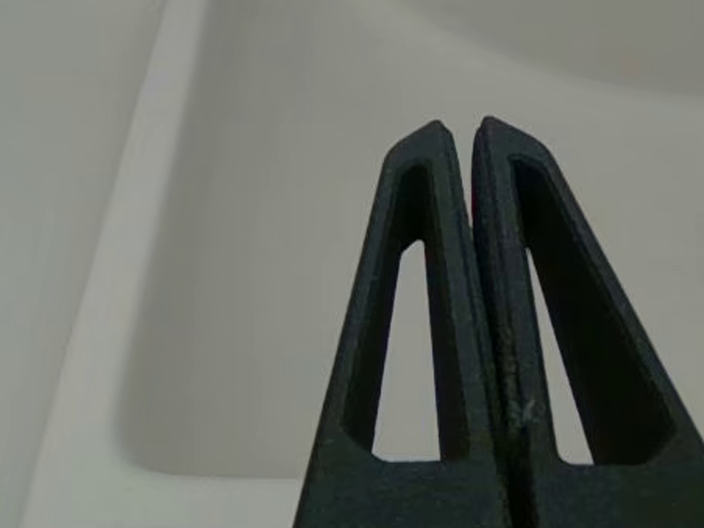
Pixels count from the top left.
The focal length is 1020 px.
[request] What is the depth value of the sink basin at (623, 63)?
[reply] 46.4 cm.
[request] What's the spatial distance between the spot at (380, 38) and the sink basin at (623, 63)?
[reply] 11.5 cm.
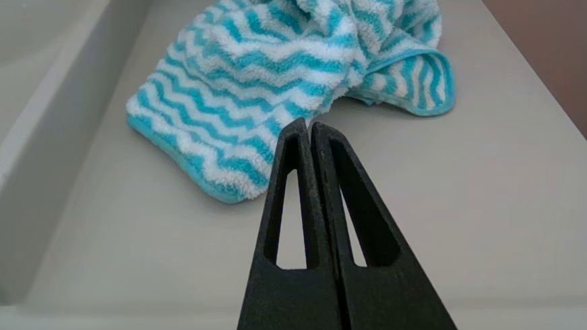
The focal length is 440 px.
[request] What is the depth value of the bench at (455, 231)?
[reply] 27.3 cm.
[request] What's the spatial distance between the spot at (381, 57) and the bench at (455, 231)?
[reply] 13.9 cm.
